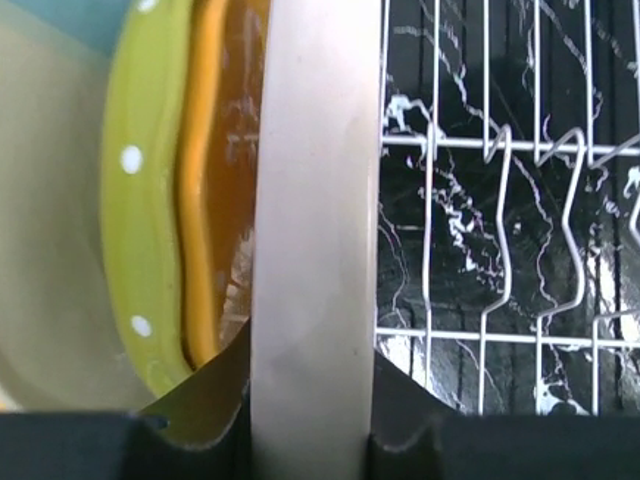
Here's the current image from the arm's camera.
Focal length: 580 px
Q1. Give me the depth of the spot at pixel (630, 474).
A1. 32 mm

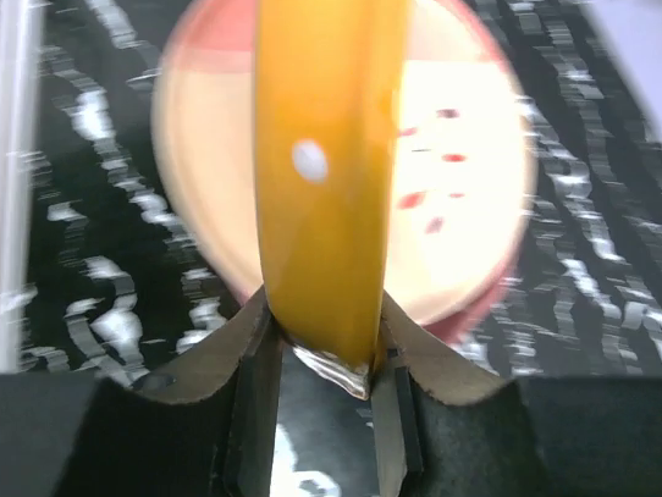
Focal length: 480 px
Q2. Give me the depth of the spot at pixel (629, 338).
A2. 337 mm

